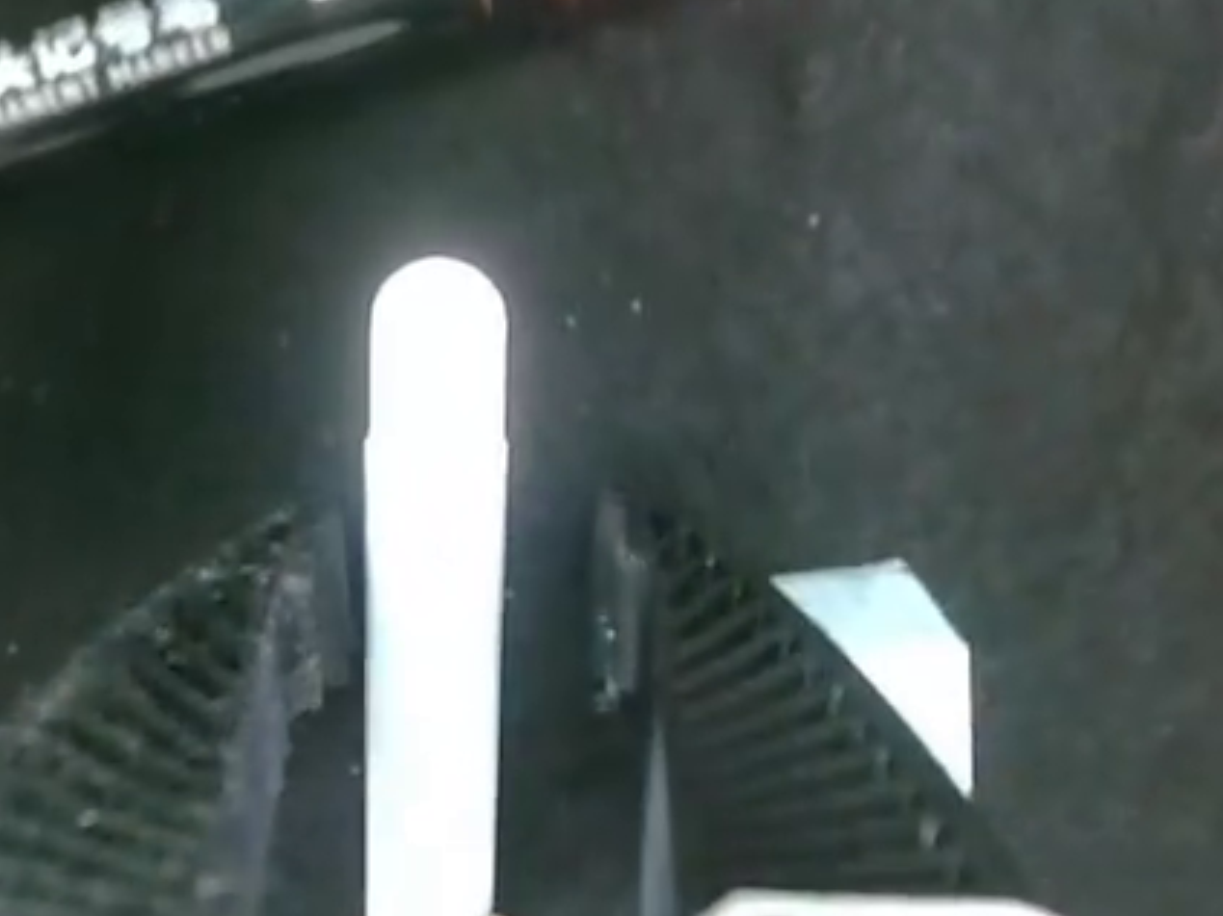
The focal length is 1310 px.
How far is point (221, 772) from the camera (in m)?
0.094
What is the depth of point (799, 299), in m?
0.116
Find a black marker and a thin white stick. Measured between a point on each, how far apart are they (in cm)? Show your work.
Black marker: pixel (255, 21), depth ~ 10.0 cm
Thin white stick: pixel (435, 440), depth ~ 11.5 cm
Gap across the image ~ 3.5 cm
Depth gap = 11.5 - 10.0 = 1.5 cm
Distance = sqrt(gap across the image**2 + depth gap**2) = sqrt(3.5**2 + 1.5**2) = 3.8 cm
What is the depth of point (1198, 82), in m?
0.112
